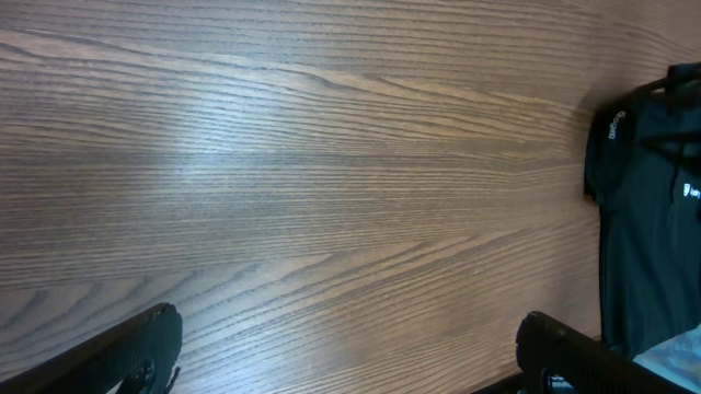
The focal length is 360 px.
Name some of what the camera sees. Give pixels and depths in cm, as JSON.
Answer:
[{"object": "shirt", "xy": [646, 219], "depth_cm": 56.8}]

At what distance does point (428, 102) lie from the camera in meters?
0.36

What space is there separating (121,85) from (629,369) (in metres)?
0.29

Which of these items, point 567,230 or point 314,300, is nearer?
point 314,300

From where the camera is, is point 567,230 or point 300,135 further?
point 567,230

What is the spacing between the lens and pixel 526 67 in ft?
1.38

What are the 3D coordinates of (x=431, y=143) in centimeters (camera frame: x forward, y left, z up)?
(36.7, -8.1, 5.6)

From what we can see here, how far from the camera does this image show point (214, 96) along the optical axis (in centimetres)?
26.5

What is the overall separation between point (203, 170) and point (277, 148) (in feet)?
0.20

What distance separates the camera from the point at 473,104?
388 millimetres

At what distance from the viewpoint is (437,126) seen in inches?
14.48

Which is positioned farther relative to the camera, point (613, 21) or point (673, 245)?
point (673, 245)

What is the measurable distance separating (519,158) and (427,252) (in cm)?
17.1

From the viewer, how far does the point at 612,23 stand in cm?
49.0

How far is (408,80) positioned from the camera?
1.129 feet

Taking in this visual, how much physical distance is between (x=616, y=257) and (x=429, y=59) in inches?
18.10

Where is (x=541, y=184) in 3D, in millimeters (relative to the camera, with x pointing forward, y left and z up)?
(460, -246, 18)

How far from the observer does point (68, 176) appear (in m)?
0.23
